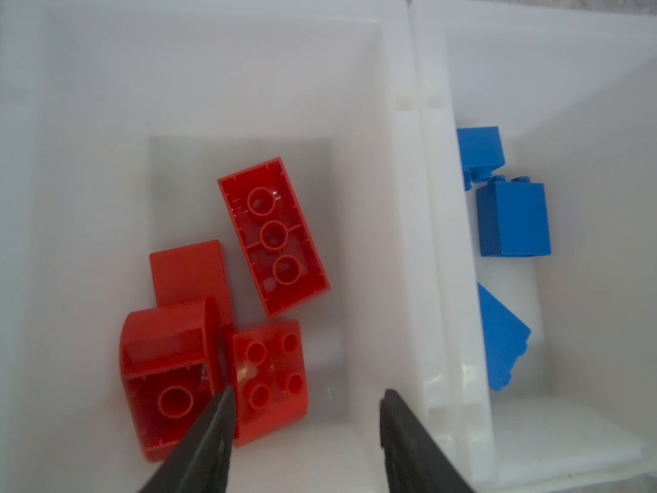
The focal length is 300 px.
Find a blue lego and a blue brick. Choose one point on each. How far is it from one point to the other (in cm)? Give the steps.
Blue lego: at (510, 202), depth ≈ 16.3 cm
Blue brick: at (481, 146), depth ≈ 14.7 cm
Difference across the image ≈ 3.6 cm
Depth difference = 16.3 − 14.7 = 1.6 cm
Distance = √(difference across the image² + depth difference²) = √(3.6² + 1.6²) = 3.9 cm
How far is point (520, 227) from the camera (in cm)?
16.2
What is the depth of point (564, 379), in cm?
16.4
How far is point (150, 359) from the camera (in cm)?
11.3
